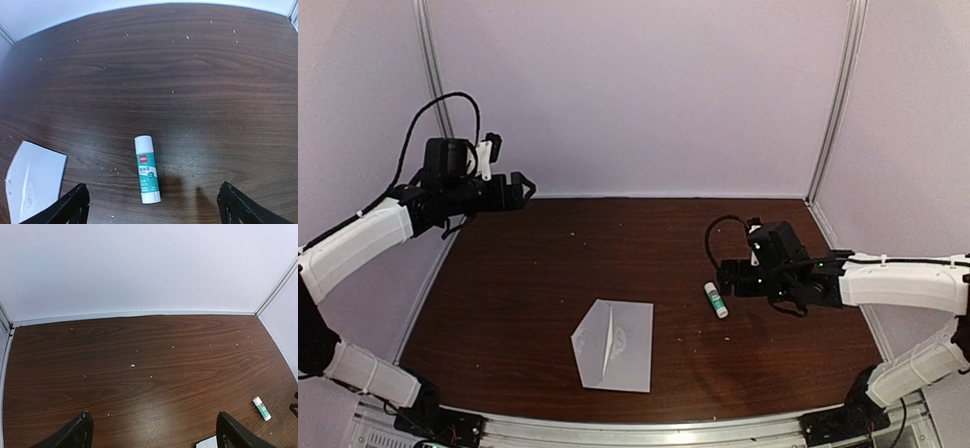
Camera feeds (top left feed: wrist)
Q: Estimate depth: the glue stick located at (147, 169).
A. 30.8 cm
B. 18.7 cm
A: B.
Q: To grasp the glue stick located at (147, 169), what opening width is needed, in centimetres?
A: 2.2 cm
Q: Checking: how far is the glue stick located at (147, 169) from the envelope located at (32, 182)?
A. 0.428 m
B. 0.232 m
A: B.
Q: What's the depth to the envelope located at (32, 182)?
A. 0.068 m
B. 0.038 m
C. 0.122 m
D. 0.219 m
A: D.
